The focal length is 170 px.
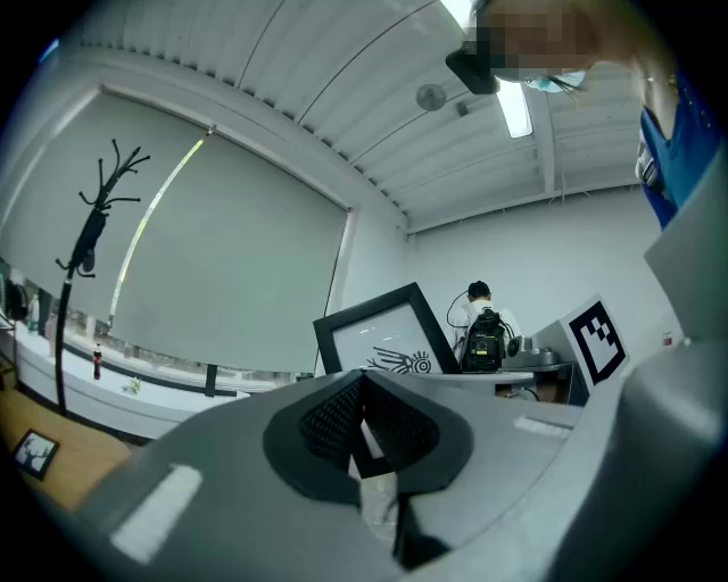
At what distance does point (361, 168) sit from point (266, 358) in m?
2.291

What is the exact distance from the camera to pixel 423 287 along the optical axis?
92.05 inches

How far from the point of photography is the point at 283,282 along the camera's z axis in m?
1.500

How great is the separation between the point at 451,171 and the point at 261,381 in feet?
10.183

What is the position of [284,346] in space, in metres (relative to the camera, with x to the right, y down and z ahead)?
(-0.725, 0.554, 1.440)

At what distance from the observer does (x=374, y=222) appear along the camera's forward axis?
7.147ft

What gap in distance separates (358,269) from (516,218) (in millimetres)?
2127

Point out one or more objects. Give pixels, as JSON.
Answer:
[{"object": "coat stand", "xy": [97, 227]}]

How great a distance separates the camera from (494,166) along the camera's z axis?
1396 millimetres

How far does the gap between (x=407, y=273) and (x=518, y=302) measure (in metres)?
1.525

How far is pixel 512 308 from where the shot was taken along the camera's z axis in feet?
5.011

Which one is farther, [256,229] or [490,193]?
[490,193]

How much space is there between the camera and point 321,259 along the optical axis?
5.954ft

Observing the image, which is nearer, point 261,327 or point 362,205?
point 261,327

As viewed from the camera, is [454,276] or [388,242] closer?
[454,276]

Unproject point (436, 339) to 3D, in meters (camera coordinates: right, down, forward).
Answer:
(0.066, 0.050, 0.148)

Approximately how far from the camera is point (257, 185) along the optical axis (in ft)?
4.408

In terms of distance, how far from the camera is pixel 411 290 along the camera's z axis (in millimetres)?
166
